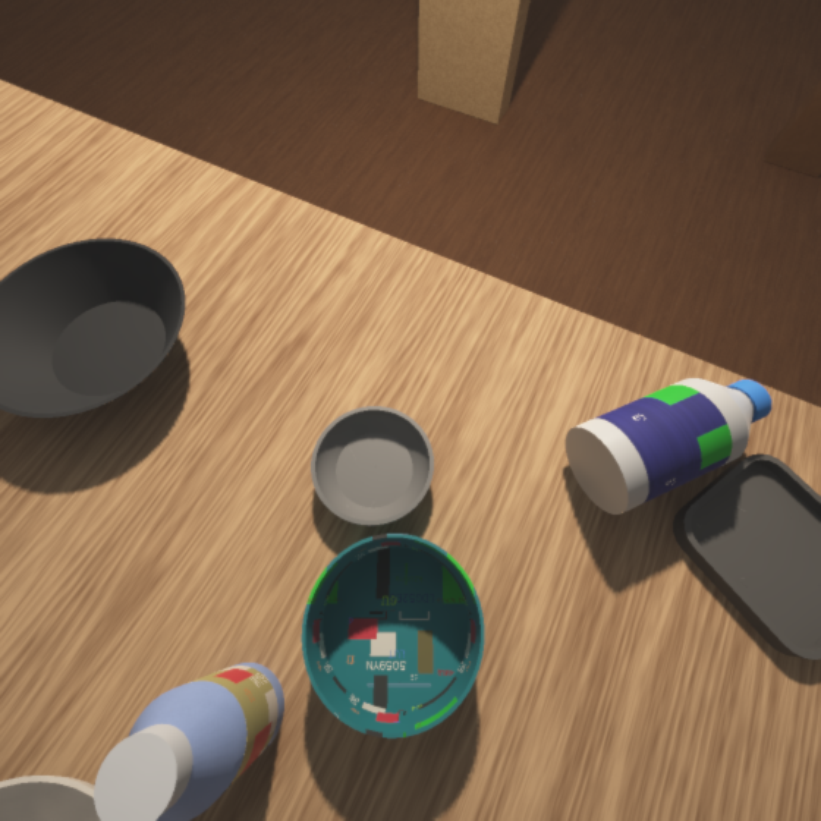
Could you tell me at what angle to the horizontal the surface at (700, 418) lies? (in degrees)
1°.
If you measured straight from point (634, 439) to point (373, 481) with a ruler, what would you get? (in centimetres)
17.4 cm.
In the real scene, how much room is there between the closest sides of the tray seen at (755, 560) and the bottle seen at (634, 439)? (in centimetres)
1.1 cm.
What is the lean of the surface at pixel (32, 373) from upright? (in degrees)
40°.
